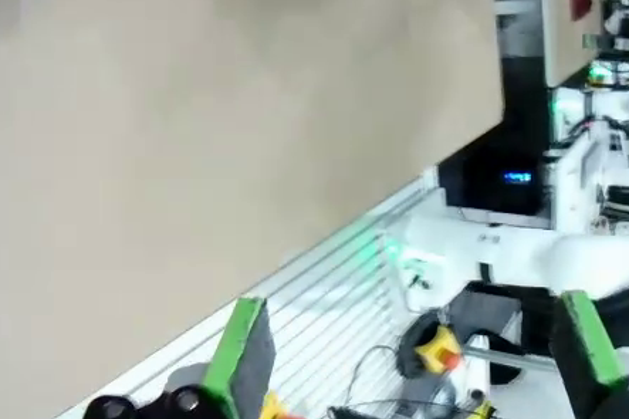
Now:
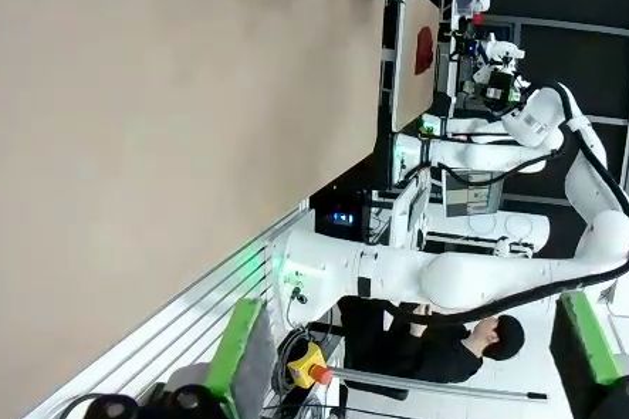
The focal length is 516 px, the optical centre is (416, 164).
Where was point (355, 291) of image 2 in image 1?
[479, 277]
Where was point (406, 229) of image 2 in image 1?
[579, 187]
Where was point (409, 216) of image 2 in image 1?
[582, 173]
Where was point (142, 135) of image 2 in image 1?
[123, 184]
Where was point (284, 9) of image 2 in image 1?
[312, 5]
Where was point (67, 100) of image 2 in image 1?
[25, 175]
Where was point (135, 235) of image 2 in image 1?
[134, 275]
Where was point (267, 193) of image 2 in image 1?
[325, 200]
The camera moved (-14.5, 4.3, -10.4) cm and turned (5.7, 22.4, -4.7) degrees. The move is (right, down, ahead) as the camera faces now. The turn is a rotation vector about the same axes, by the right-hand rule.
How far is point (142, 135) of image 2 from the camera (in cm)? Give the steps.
Match in image 1: (123, 184)
Lens distortion: too large to triangulate
Depth by eye ≈ 34.4 cm
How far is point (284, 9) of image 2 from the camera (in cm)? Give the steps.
Match in image 1: (312, 5)
Lens distortion: too large to triangulate
Depth by eye ≈ 57.4 cm
